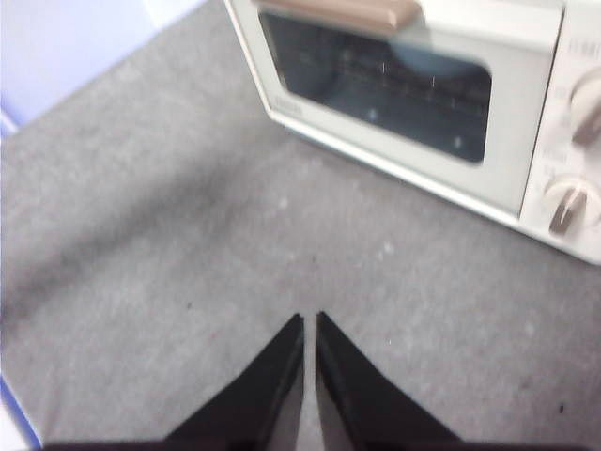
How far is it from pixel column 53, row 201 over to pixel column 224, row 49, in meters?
They're about 0.35 m apart.

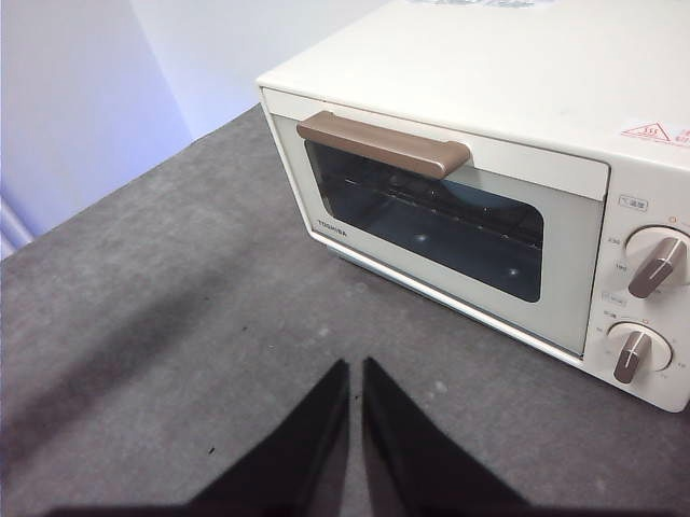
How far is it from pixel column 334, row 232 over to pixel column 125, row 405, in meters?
They're about 0.25 m apart.

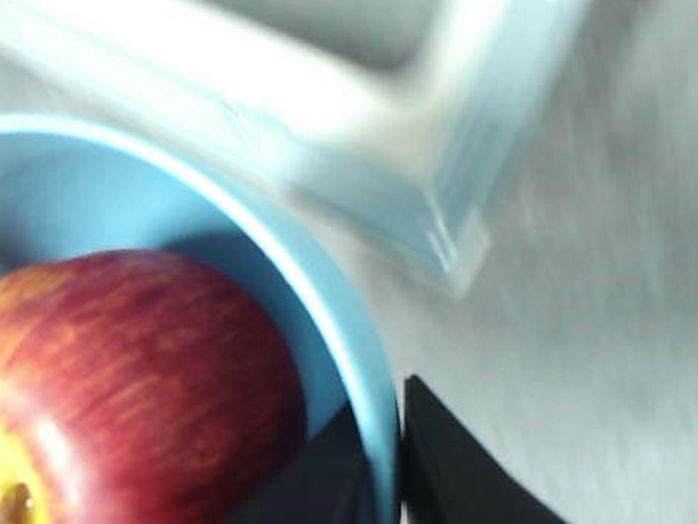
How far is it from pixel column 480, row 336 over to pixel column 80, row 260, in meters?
They're about 0.14 m apart.

